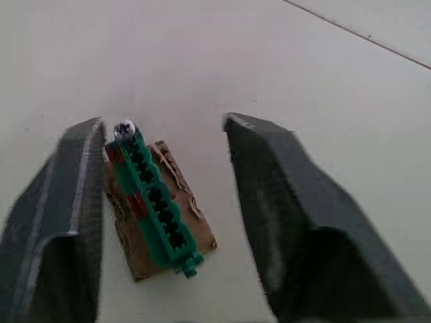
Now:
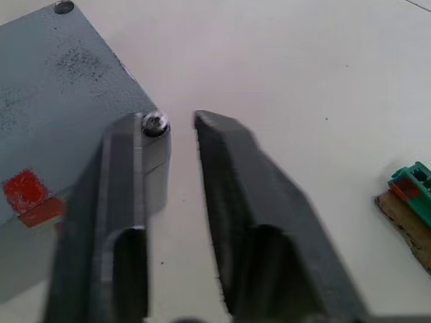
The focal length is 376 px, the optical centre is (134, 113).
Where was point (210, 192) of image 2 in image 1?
on the gripper
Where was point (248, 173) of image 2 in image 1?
on the gripper
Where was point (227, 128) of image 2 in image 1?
on the gripper
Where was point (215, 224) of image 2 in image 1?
on the gripper
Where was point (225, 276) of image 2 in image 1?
on the gripper
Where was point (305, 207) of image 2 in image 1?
on the gripper
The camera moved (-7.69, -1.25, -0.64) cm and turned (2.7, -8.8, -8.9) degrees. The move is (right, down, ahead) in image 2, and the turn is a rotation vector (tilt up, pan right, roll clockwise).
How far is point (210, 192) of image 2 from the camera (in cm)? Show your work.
In image 1: it moves with the camera, so can't triangulate
Estimated depth ≈ 8.3 cm
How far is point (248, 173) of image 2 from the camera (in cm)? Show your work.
In image 1: it moves with the camera, so can't triangulate
Estimated depth ≈ 6.9 cm
